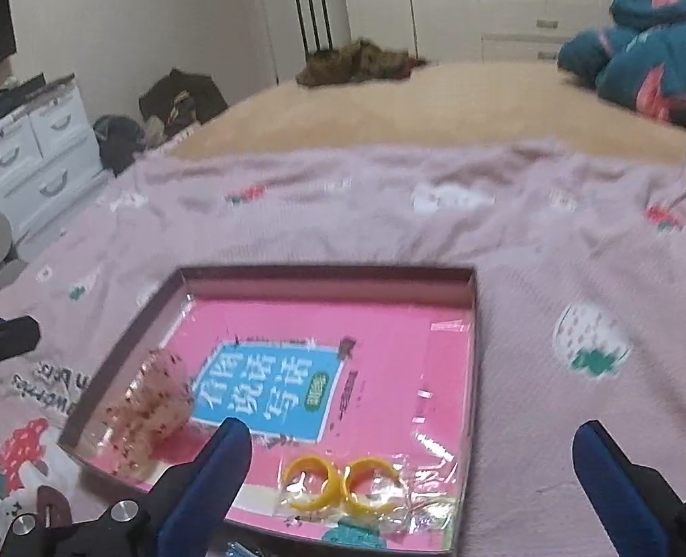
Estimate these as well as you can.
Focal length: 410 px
distant one of the point at (679, 92), the point at (423, 319): the point at (679, 92)
distant one of the point at (615, 309), the point at (412, 499): the point at (615, 309)
distant one of the point at (100, 149), the point at (374, 549): the point at (100, 149)
the point at (569, 211) distance from lens: 0.410 meters
